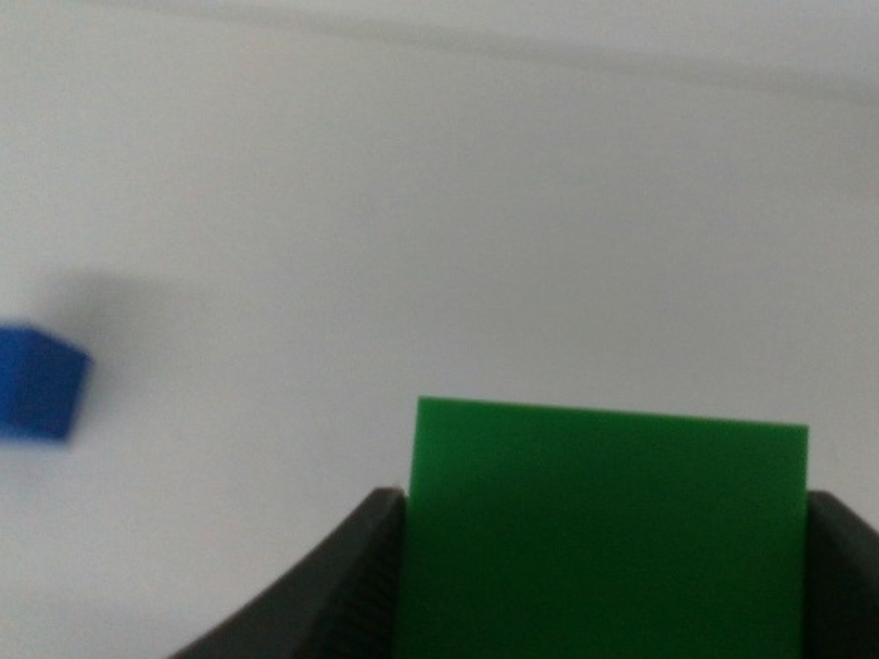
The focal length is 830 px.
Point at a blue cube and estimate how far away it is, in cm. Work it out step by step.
Position in the image: (24, 368)
Edges: (25, 326), (25, 436)
Apparent size = 436 - 326 = 110 px
True size ≈ 5.1 cm
Distance = focal length · true size / apparent size = 830 · 5.1 / 110 = 38.5 cm
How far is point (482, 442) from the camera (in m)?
0.108
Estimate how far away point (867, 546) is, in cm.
9.9
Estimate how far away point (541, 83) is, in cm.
46.3
